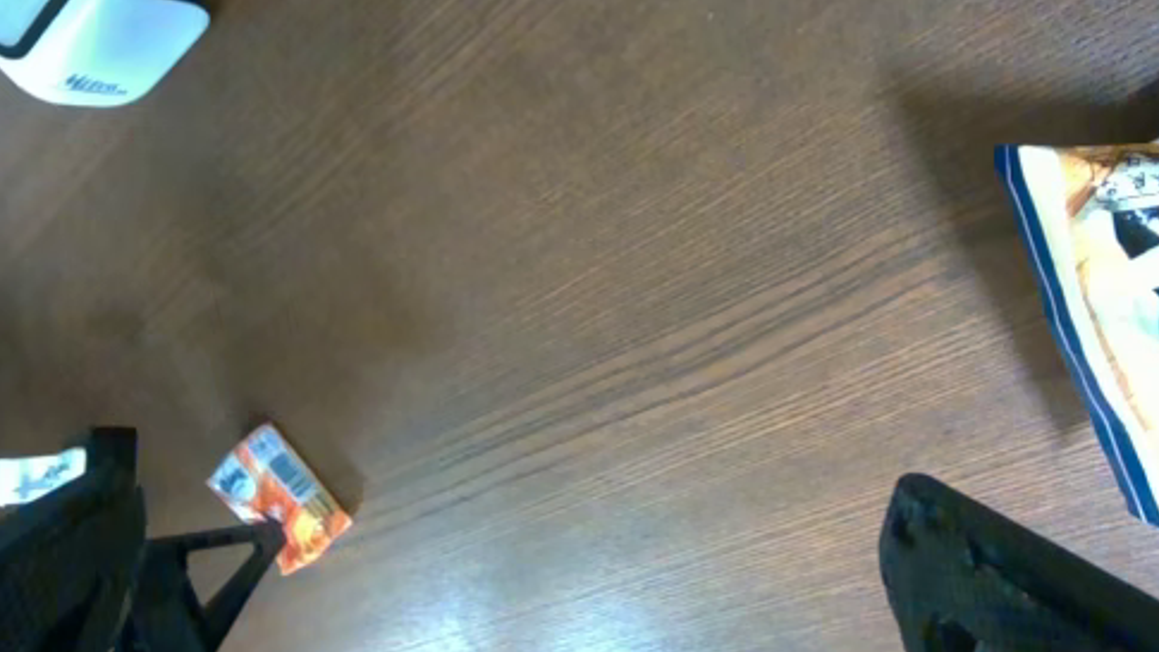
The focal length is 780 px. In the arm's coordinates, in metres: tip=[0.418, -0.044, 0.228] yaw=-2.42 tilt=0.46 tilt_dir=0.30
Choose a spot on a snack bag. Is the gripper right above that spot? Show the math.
Snack bag: pixel (1150, 218)
Going straight down, the gripper lands at: (760, 185)
Error right in the image ≈ 0.110 m
Error up in the image ≈ 0.008 m, ignoring height (the point only appears below the landing spot because of the viewpoint)
Image right, in the arm's axes = (cos(yaw), sin(yaw)) = (cos(-2.42), sin(-2.42)) = (-0.751, -0.661)
Image up, in the arm's axes = (-sin(yaw), cos(yaw)) = (0.661, -0.751)
Move = error right × image right + error up × image up = 0.110 × (-0.751, -0.661) + 0.008 × (0.661, -0.751) = (-0.077, -0.079) m
Goal = tip + move = (0.418, -0.044) + (-0.077, -0.079) = (0.341, -0.123) m
Length of the move = √((-0.077)² + (-0.079)²) = 0.110 m
Lined up (within 0.02 m)? 0.110 ≥ 0.02, so no
